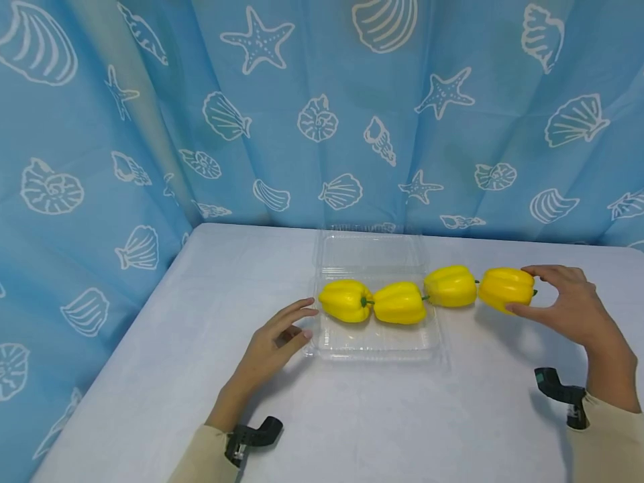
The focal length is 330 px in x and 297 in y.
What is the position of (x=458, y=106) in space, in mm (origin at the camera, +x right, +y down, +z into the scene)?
(231, -254, 548)

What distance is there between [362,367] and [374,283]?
17.2 cm

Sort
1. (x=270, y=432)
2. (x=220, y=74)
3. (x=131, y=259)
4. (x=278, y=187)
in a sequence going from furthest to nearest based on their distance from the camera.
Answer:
(x=278, y=187) → (x=131, y=259) → (x=220, y=74) → (x=270, y=432)

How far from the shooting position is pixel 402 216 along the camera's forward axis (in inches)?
28.25

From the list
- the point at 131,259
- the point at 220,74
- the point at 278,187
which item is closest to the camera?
the point at 220,74

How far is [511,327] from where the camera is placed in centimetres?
56.0

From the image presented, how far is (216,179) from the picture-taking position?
2.435 feet

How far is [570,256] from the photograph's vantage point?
691 mm

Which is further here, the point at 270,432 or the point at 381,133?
the point at 381,133

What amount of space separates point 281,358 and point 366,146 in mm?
435

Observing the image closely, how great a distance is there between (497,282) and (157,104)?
0.69m

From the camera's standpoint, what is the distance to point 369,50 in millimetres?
496

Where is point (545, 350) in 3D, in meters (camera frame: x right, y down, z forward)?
(0.371, 0.201, 0.525)

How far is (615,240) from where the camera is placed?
2.347 ft

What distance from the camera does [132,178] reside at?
22.90 inches

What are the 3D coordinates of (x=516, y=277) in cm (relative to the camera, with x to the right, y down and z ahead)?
(30.0, 6.2, 49.3)

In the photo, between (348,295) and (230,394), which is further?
(348,295)

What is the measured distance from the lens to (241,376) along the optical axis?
47.8cm

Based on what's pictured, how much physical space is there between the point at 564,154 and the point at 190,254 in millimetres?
772

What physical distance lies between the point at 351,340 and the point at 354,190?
34.2 centimetres

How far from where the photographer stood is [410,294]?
550 mm

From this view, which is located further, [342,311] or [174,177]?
[174,177]

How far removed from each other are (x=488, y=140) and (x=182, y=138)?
588 millimetres
